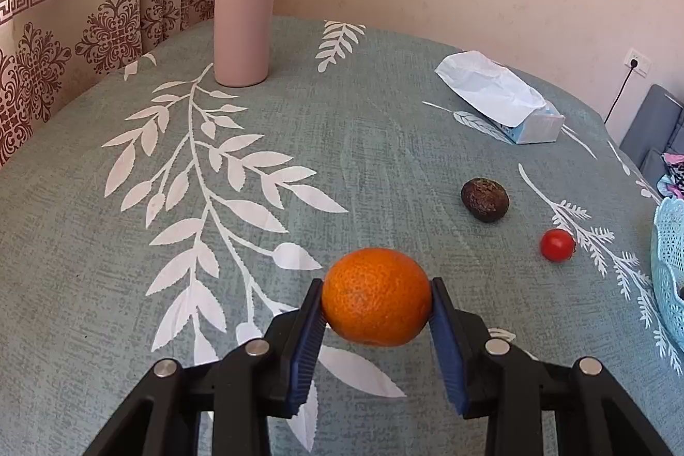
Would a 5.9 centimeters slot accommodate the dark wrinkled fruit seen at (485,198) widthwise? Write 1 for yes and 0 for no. 1
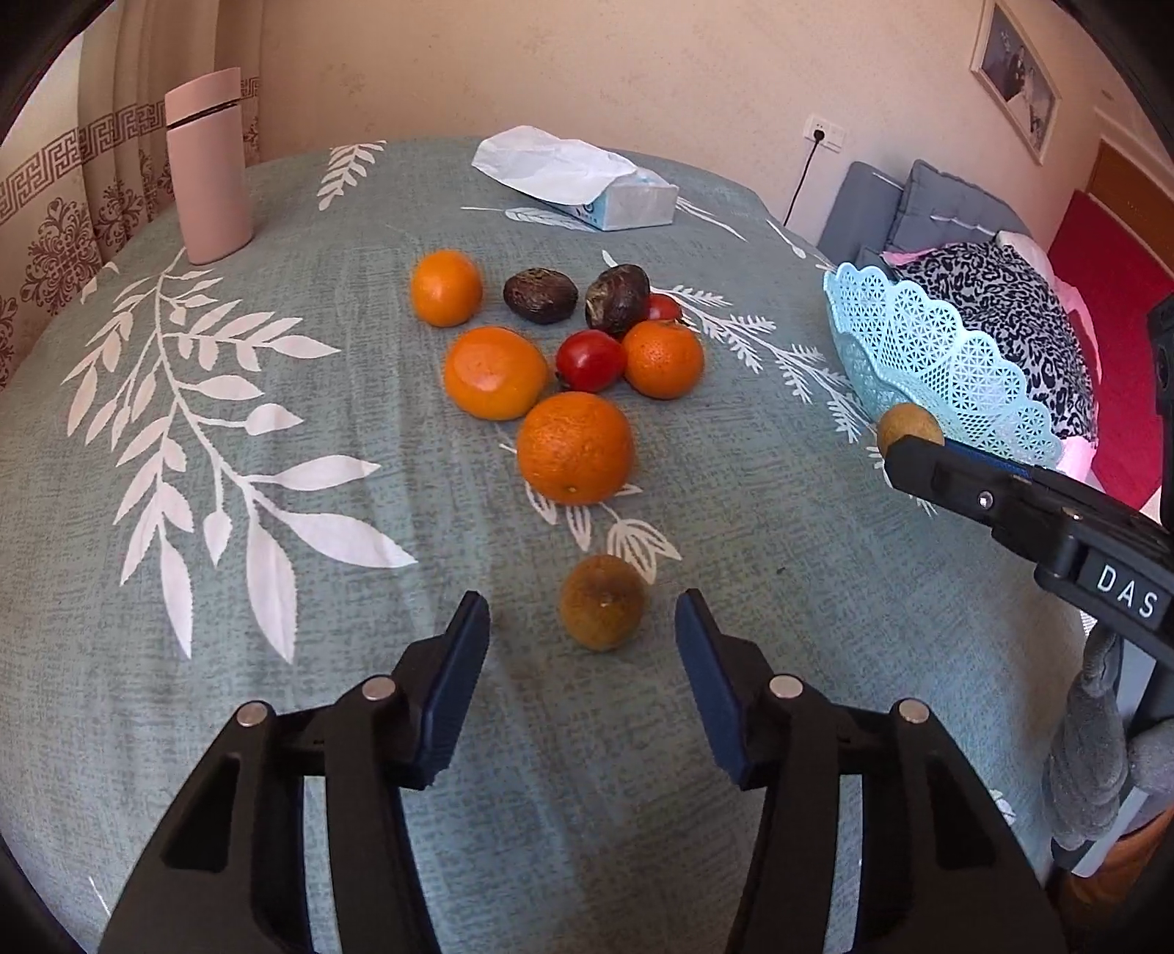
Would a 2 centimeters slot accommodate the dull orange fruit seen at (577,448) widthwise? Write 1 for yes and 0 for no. 0
